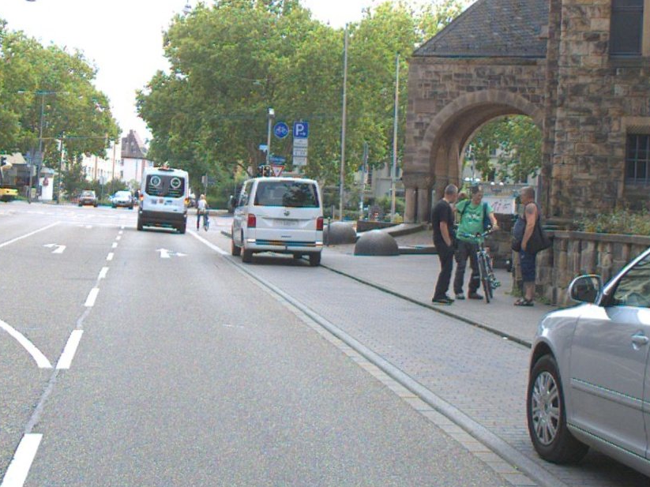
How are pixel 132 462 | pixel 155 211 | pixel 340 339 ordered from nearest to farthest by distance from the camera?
pixel 132 462 < pixel 340 339 < pixel 155 211

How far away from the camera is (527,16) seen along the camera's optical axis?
4971cm

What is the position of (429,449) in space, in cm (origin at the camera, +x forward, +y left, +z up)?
(784, -62, -118)

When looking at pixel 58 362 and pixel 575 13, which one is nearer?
pixel 58 362

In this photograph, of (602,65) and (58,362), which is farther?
(602,65)

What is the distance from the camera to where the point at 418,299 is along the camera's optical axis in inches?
794

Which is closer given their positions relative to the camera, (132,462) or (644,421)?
(644,421)

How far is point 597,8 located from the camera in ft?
82.9

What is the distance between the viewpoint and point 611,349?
6.88 meters

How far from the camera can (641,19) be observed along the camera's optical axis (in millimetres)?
25228

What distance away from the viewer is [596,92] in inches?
997

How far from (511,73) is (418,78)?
137 inches

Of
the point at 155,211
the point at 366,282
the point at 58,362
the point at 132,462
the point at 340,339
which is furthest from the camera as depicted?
the point at 155,211

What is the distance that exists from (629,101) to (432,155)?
80.7 ft

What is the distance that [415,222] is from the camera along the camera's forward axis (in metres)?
49.0

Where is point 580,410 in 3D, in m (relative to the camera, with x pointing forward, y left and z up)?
(7.39, -1.42, -0.89)

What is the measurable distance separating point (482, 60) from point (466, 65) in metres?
0.63

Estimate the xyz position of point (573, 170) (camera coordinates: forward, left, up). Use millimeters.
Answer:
(25434, -4813, 1375)

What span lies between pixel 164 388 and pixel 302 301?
28.4 ft

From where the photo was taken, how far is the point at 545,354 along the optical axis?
805 centimetres

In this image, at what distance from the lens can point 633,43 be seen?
25.4m

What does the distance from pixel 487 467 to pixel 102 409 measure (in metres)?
2.83

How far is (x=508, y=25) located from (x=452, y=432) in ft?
139
